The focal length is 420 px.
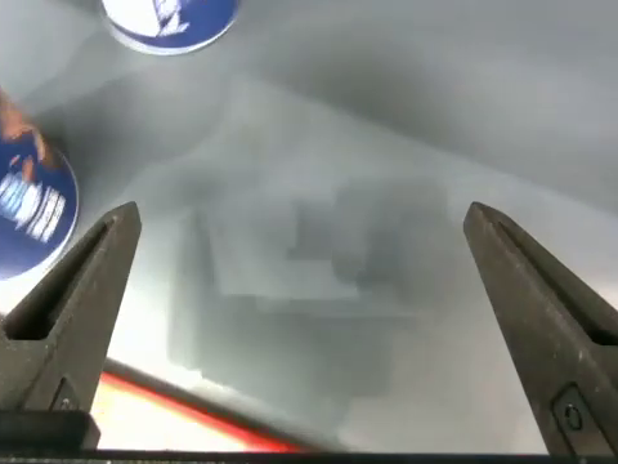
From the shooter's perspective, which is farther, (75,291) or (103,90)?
(103,90)

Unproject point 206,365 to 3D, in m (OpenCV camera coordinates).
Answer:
(-0.040, 0.053, 0.165)

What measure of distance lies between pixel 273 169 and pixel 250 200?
0.019 meters

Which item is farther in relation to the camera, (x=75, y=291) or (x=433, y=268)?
(x=433, y=268)

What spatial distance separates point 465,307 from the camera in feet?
0.633

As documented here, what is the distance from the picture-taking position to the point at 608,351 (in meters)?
0.081

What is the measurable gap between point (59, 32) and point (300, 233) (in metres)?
0.159

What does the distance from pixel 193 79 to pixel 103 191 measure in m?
0.072

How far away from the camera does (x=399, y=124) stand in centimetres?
21.9

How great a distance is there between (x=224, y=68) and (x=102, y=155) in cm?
7.5

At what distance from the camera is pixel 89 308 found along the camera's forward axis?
0.290 feet

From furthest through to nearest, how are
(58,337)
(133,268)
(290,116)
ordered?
(290,116), (133,268), (58,337)

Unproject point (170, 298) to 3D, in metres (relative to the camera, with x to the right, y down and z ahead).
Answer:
(-0.057, 0.028, 0.170)

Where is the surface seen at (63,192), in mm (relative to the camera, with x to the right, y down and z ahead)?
(-98, -16, 162)

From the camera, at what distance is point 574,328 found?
0.086 metres

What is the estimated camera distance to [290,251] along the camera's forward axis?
18.7 cm

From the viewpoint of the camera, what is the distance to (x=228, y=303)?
0.174 metres

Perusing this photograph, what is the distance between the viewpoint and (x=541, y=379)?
0.094 meters

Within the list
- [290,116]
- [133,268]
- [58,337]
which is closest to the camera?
[58,337]

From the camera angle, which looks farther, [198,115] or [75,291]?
[198,115]

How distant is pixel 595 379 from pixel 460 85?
189mm

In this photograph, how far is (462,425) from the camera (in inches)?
6.94

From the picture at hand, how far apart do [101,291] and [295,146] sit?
129mm
